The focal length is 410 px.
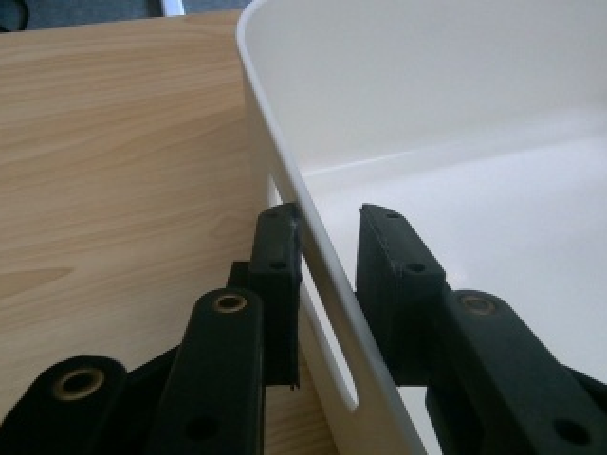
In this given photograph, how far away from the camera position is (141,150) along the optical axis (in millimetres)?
222

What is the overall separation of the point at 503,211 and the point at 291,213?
159 millimetres

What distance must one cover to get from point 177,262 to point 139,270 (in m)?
0.02

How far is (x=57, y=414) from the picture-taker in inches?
2.07

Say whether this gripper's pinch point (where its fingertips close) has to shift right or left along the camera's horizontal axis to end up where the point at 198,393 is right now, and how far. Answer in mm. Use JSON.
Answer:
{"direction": "left", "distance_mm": 20}

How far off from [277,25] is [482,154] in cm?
14.3

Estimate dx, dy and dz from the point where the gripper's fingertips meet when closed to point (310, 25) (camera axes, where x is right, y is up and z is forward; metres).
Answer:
(-0.003, 0.089, 0.053)

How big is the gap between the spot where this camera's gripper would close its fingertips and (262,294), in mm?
39

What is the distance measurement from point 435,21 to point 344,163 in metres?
0.08

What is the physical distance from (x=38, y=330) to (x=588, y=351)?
233mm

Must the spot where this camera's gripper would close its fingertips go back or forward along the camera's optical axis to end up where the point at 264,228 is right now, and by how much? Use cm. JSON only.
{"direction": "back", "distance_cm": 1.9}

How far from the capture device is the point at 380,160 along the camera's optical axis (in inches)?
9.06

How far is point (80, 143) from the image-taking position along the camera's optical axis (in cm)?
22.2

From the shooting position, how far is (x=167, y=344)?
166 millimetres

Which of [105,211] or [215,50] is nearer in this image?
[105,211]

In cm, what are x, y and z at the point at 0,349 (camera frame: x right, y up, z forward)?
(-12.0, -4.8, 15.8)

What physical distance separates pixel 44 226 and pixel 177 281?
7.2 cm

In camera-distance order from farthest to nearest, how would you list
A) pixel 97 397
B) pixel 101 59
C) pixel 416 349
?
1. pixel 101 59
2. pixel 416 349
3. pixel 97 397

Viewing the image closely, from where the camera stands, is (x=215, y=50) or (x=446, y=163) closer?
(x=446, y=163)

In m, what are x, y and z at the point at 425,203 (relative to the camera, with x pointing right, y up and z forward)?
(0.063, 0.012, 0.216)

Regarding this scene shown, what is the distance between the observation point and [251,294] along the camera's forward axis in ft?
0.24

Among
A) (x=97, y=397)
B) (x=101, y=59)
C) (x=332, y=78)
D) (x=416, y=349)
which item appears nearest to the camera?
(x=97, y=397)

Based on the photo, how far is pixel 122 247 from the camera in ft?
0.62

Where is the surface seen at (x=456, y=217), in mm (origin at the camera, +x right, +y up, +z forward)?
(78, 5, 213)

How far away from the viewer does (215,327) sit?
0.07m

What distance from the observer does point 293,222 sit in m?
0.10
